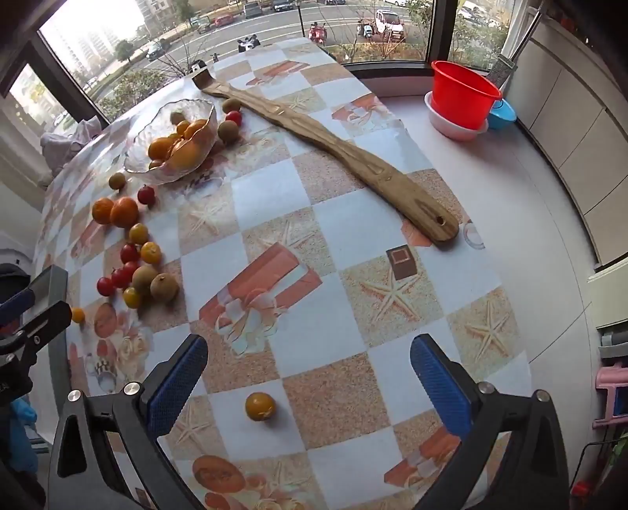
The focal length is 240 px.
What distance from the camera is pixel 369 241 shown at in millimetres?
187

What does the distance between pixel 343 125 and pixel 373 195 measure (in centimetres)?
9.8

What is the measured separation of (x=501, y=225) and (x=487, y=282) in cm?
85.8

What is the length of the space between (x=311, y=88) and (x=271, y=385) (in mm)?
346

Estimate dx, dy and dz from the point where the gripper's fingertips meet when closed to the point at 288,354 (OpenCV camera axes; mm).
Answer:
(-16, 27, 40)

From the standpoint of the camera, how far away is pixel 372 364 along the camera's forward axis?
15.9cm

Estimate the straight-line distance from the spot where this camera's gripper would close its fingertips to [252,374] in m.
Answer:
0.074

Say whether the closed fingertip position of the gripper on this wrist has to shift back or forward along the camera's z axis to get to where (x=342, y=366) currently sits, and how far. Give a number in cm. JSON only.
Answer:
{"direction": "forward", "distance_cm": 3.2}

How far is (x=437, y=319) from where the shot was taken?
0.159 meters

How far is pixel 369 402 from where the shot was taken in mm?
150

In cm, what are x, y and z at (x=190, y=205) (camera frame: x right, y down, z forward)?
(-12.3, -6.5, 22.6)

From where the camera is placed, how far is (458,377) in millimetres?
68

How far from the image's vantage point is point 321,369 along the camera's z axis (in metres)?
0.163

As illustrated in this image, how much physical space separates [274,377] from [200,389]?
67 mm

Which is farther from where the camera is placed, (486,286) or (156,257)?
(156,257)

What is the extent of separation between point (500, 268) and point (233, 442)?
94.3cm

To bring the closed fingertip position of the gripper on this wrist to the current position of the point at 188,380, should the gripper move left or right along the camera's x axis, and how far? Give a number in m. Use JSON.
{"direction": "left", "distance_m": 0.052}

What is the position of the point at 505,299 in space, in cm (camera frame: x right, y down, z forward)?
(16.4, 2.6, 15.0)

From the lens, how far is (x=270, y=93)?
0.886ft

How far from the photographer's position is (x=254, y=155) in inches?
9.18

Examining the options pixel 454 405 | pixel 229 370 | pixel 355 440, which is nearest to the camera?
pixel 454 405

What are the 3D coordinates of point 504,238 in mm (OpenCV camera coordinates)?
(766, -115, 703)

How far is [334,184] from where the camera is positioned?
0.208m

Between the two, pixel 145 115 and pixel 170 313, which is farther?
pixel 145 115

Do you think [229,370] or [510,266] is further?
[510,266]

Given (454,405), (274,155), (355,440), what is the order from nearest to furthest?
(454,405) → (355,440) → (274,155)

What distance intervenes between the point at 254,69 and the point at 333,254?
1.216 feet
